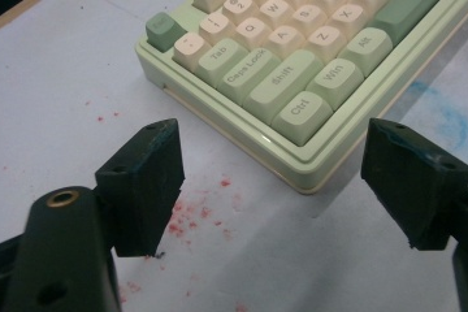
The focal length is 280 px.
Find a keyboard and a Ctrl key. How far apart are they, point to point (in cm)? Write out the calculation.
Keyboard: at (286, 69), depth ≈ 13.2 cm
Ctrl key: at (306, 113), depth ≈ 11.9 cm
Gap in the image plane ≈ 2.4 cm
Depth gap = 13.2 - 11.9 = 1.3 cm
Straight-line distance = sqrt(gap in the image plane^2 + depth gap^2) = sqrt(2.4^2 + 1.3^2) = 2.7 cm
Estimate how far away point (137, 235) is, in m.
0.076
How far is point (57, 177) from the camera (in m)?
0.174
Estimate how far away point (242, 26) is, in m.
0.153
